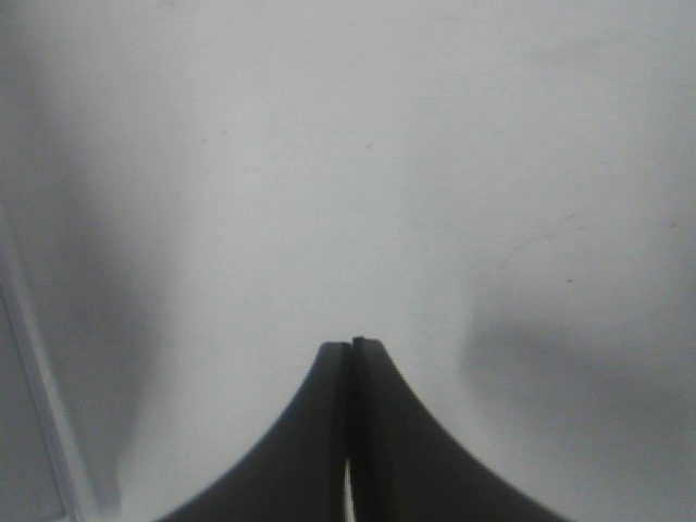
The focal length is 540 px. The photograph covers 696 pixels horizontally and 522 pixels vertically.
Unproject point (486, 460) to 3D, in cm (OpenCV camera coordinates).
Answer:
(4.3, 6.8, 16.9)

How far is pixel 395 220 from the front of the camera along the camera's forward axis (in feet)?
0.635

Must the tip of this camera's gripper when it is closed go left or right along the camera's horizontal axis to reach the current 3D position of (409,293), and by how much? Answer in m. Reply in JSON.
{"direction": "right", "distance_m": 0.021}

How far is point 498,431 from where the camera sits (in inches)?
6.63

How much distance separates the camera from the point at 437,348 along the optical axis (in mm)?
180

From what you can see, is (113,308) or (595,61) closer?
(595,61)

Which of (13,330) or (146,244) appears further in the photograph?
(13,330)

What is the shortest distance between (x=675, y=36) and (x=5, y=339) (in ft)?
1.010

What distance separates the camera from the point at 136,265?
0.250 m

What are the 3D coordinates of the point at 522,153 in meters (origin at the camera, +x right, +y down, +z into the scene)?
(0.057, -0.028, 0.176)

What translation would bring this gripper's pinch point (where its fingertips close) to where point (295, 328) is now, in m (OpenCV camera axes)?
(-0.020, 0.003, 0.087)

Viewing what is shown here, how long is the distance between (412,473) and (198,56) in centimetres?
22.6

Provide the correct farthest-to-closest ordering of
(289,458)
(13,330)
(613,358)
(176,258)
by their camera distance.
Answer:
(13,330) → (176,258) → (613,358) → (289,458)

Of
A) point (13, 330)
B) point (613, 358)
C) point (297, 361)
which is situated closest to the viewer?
point (613, 358)

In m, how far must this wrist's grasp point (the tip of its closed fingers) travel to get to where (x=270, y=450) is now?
0.047

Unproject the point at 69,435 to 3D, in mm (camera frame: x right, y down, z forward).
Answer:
(-131, 92, 258)

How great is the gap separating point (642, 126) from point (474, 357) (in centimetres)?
8.6

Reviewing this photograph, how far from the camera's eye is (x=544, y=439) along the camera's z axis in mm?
162

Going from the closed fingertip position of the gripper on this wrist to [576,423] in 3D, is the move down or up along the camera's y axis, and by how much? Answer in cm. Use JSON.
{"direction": "down", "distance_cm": 2.2}

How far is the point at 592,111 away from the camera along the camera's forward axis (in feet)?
0.553

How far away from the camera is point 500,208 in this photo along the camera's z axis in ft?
0.581

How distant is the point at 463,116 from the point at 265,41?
0.097 metres

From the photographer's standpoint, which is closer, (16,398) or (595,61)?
(595,61)

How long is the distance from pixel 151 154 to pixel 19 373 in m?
0.124

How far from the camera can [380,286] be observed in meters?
0.193

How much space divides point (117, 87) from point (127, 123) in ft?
0.069

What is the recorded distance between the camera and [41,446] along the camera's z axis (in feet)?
0.825
